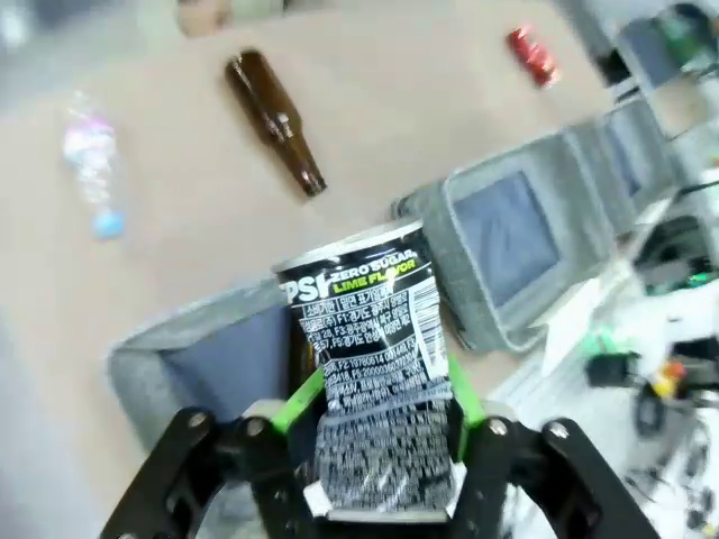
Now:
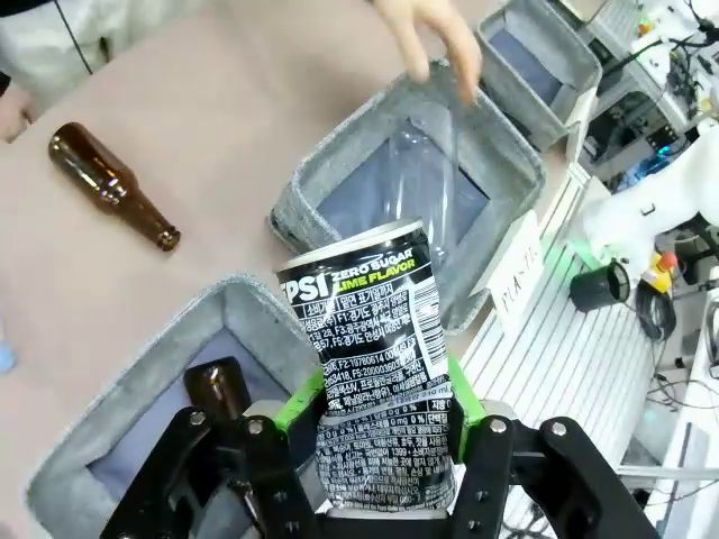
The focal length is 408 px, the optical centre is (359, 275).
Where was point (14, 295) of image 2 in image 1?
[141, 176]
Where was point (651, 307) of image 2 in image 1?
[646, 407]
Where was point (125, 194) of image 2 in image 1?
[290, 134]
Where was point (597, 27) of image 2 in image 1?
[680, 147]
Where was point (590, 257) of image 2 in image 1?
[610, 342]
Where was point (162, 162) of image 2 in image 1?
[319, 122]
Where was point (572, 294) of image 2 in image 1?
[587, 369]
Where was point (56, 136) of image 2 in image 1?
[240, 56]
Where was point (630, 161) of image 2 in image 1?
[666, 276]
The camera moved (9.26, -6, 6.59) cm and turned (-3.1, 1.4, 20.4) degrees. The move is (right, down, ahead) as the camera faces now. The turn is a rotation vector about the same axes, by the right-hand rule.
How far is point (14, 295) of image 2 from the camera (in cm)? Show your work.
Same point in image 1: (141, 176)
Lens distortion: too large to triangulate
Estimated depth ~ 32.6 cm
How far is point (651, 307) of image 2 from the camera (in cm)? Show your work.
Same point in image 1: (646, 407)
Lens distortion: too large to triangulate
Estimated depth ~ 78.6 cm
